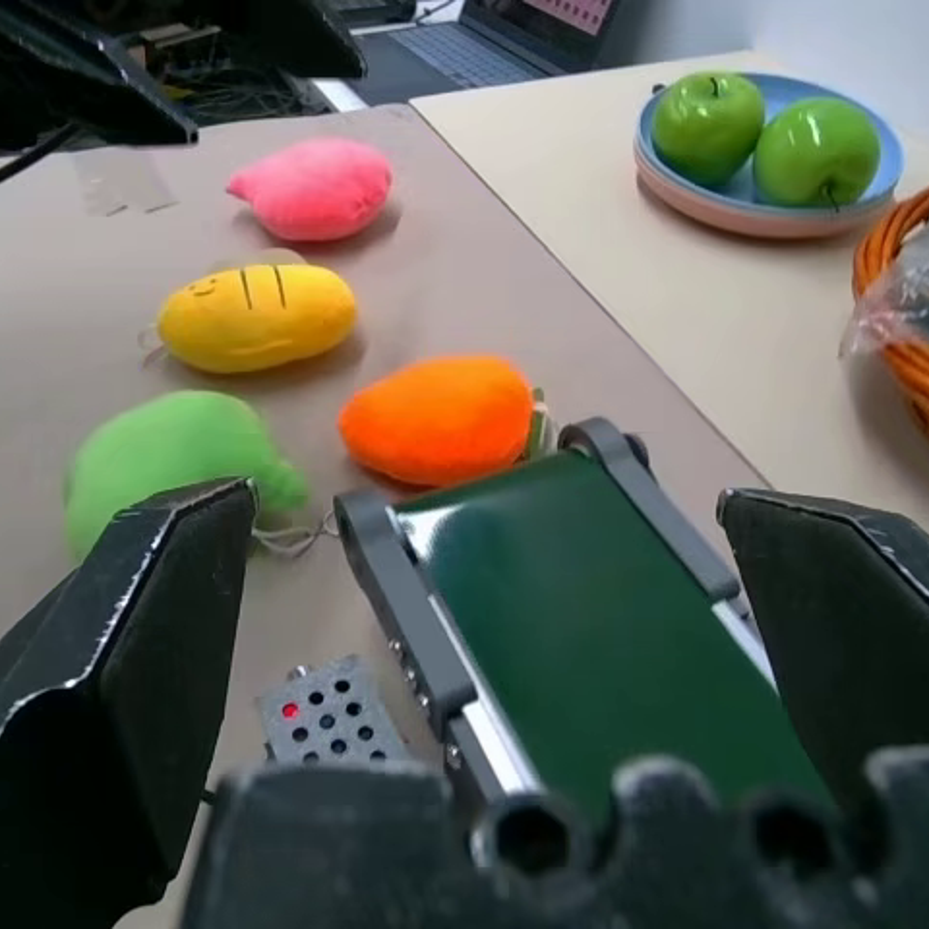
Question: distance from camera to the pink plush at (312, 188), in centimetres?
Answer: Approx. 48.1 cm.

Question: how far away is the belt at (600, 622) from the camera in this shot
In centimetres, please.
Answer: Approx. 23.8 cm.

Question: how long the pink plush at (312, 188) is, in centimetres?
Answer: Approx. 10.9 cm.

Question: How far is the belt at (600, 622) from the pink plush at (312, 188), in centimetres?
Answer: Approx. 35.4 cm.

